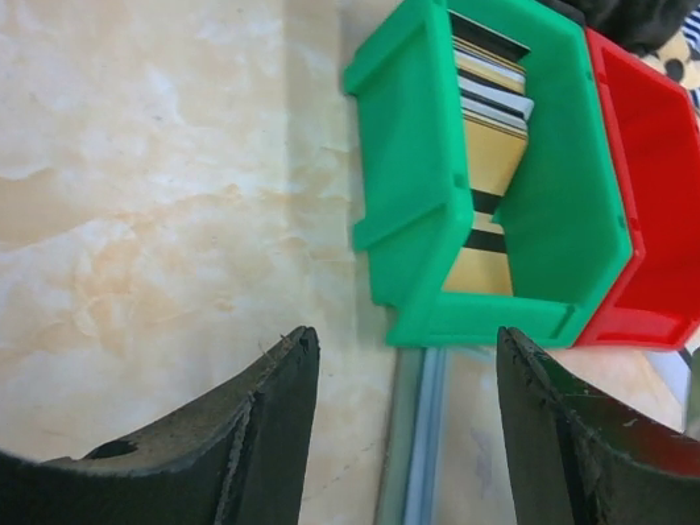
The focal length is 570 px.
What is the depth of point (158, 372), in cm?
21.3
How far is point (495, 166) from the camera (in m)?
0.326
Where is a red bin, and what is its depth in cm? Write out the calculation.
Pixel: (674, 280)
Edge pixels: (654, 348), (663, 77)
Size in pixels = sqrt((663 - 654)^2 + (348 - 77)^2) = 271 px
Physical size ≈ 17.9 cm
Distance from the camera = focal length * physical size / size in pixels = 570 * 17.9 / 271 = 37.6 cm
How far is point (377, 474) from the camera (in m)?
0.257
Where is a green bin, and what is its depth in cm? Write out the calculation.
Pixel: (562, 214)
Edge pixels: (363, 156), (606, 142)
Size in pixels = sqrt((606 - 363)^2 + (156 - 142)^2) = 243 px
Physical size ≈ 13.0 cm
Distance from the camera = focal length * physical size / size in pixels = 570 * 13.0 / 243 = 30.5 cm
